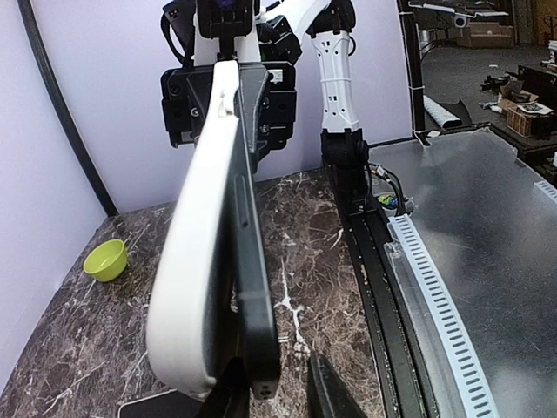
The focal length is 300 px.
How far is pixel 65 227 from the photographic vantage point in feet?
2.39

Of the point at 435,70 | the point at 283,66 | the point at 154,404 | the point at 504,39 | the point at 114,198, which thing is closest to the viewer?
the point at 283,66

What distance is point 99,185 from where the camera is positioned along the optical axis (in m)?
0.89

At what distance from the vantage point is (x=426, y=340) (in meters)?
0.32

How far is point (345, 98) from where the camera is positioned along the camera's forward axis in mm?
504

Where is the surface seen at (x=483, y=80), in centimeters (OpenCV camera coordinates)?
(308.3, -188.0, 329.8)

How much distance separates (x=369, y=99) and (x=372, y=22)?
21.0 cm

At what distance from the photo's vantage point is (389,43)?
2.110 ft

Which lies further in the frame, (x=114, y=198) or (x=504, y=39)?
(x=504, y=39)

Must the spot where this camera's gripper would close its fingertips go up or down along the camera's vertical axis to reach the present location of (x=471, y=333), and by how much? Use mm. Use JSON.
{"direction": "down", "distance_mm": 104}

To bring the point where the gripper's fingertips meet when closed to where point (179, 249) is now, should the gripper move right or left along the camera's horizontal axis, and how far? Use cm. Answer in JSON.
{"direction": "left", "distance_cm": 2.3}

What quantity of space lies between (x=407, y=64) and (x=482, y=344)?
2.209 ft

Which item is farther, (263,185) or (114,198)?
(114,198)

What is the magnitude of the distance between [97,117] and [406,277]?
0.91 meters

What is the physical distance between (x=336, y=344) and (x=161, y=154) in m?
0.73

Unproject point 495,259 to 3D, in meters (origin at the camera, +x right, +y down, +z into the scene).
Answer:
(0.354, 0.079, 0.375)

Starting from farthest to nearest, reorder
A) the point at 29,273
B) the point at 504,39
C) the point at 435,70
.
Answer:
the point at 504,39, the point at 435,70, the point at 29,273

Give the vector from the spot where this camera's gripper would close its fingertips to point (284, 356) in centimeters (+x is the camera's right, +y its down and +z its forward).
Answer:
(1.4, 13.9, 27.0)

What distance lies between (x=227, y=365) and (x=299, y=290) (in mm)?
388

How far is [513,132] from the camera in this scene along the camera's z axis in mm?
2242

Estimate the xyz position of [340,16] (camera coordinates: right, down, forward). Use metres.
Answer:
(0.120, -0.332, 0.432)

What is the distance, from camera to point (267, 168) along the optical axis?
0.84 meters

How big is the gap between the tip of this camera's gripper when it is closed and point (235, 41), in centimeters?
19.3

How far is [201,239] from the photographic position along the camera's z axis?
0.219 feet

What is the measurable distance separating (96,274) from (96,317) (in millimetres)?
94

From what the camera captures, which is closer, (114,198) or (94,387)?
(94,387)

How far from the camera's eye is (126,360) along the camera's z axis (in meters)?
0.40
